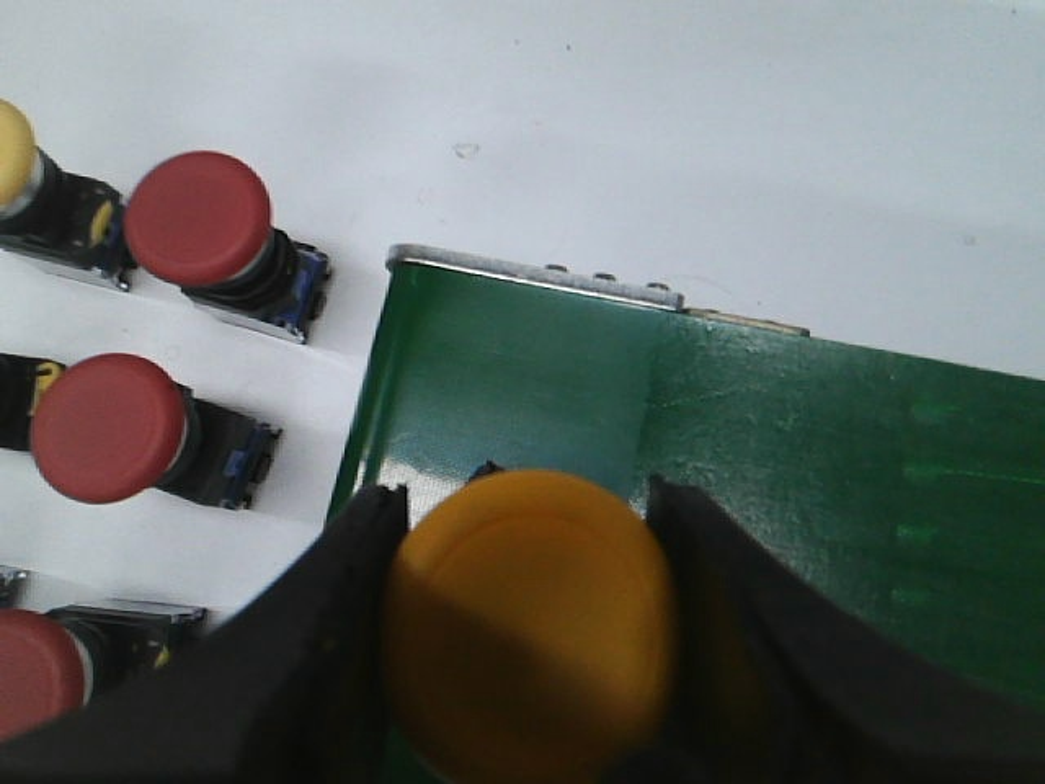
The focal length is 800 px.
What's the red button @ <198, 221>'s width? ~1.5 in
Any idea how far the yellow button @ <528, 649> is from the red button @ <198, 221>? ~6.3 in
Do you think the red button @ <198, 221> or the yellow button @ <528, 649> is closer to the camera? The yellow button
